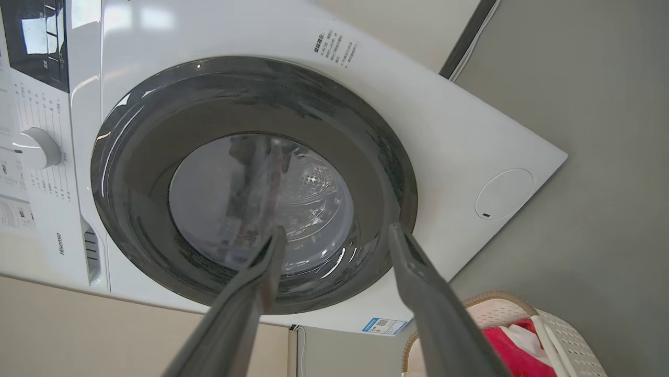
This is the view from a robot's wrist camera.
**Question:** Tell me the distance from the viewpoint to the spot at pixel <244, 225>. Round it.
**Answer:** From where the picture was taken, the spot at pixel <244, 225> is about 46 centimetres away.

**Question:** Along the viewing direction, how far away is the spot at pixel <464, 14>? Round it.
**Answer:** The camera is separated from the spot at pixel <464, 14> by 56 centimetres.

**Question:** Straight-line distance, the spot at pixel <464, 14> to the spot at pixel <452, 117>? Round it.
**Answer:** The spot at pixel <464, 14> and the spot at pixel <452, 117> sit about 39 centimetres from each other.

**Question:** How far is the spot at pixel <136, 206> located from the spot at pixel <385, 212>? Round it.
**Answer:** The direct distance between the spot at pixel <136, 206> and the spot at pixel <385, 212> works out to 36 centimetres.

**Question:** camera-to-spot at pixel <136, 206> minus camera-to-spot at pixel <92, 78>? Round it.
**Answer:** The extra depth of the spot at pixel <136, 206> over the spot at pixel <92, 78> is 7 centimetres.

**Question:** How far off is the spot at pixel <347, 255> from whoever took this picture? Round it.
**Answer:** The depth at the spot at pixel <347, 255> is 46 centimetres.

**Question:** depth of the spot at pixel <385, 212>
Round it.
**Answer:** The depth of the spot at pixel <385, 212> is 39 centimetres.

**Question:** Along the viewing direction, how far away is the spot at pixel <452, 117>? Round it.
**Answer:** The spot at pixel <452, 117> appears at a camera distance of 34 centimetres.

